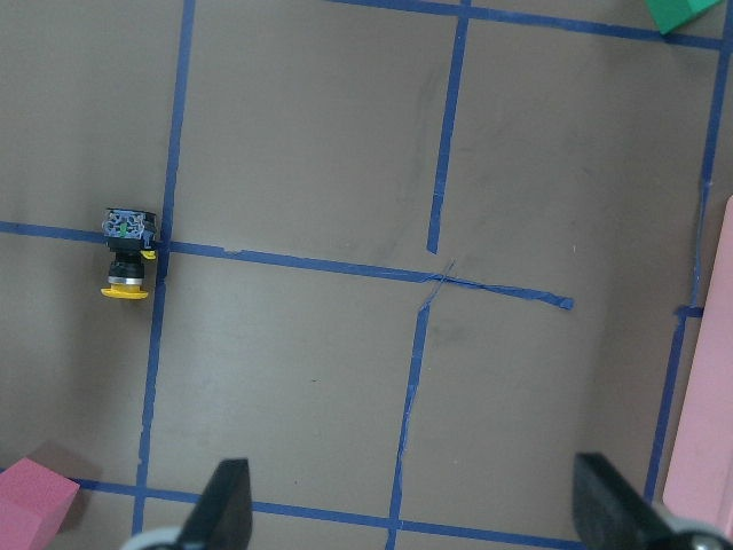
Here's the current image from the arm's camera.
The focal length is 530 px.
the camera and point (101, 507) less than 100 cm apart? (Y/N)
Y.
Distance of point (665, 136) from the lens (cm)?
47.5 cm.
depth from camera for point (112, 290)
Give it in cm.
46.4 cm.
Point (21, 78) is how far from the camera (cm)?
48.0 cm.
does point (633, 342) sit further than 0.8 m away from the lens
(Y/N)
N.
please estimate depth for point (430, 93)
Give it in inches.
18.7 in.
